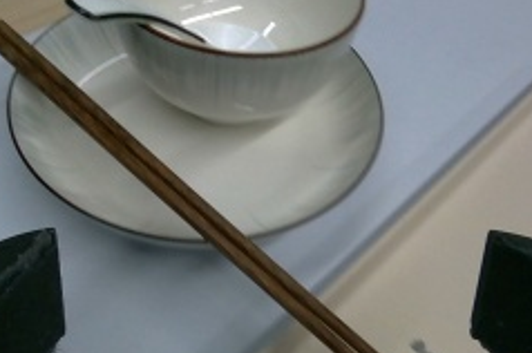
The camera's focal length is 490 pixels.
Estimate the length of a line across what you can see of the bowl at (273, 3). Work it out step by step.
Actual size ≈ 9.7 cm
Edges: (119, 39), (352, 39)
Apparent size = 352 − 119 = 233 px
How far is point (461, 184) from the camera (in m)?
0.256
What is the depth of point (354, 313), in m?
0.210
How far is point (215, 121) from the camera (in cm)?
23.5
